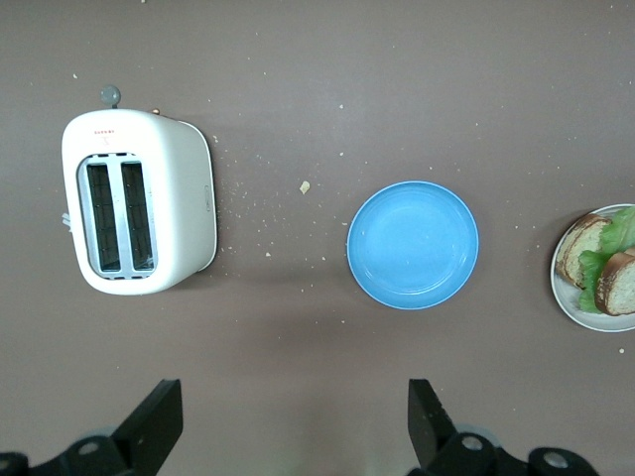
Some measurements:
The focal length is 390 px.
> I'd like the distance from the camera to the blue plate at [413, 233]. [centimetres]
59.5 cm
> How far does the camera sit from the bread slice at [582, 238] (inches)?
21.6 in
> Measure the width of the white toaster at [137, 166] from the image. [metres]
0.187 m
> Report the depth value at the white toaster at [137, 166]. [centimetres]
47.1 cm
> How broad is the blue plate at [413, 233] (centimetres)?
19.7 cm
